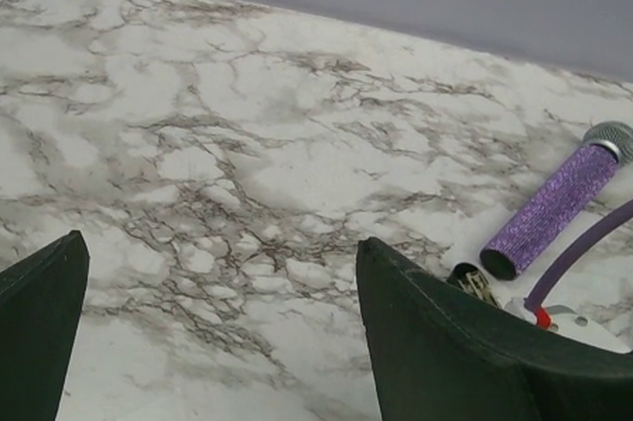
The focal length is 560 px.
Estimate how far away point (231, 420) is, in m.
0.389
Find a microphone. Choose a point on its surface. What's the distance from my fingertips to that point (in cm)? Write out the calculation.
Where the fingertips would meet: pixel (220, 250), depth: about 14.9 cm
Microphone: pixel (609, 146), depth: about 54.4 cm
Forward = object depth - fingertip depth = 54.4 - 14.9 = 39.5 cm
Right of the fingertips: about 36.9 cm
Down from the fingertips: about -5.3 cm
Distance = sqrt(forward^2 + right^2 + down^2) = sqrt(39.5^2 + 36.9^2 + (-5.3)^2) = 54.3 cm
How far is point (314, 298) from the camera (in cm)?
45.2
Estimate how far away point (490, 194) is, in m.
0.540
